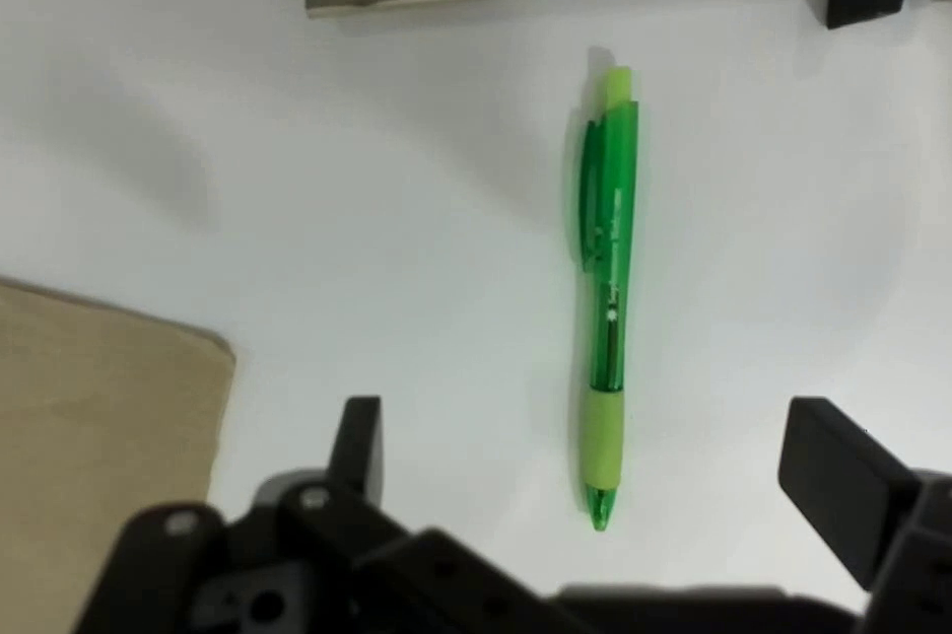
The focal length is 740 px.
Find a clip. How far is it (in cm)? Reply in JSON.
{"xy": [589, 195], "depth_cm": 20.3}
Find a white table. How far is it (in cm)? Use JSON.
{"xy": [414, 225], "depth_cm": 20.9}
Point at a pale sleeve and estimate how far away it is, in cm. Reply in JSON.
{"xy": [604, 439], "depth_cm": 22.6}
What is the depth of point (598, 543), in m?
0.248
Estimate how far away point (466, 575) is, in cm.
9.0
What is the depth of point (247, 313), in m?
0.216
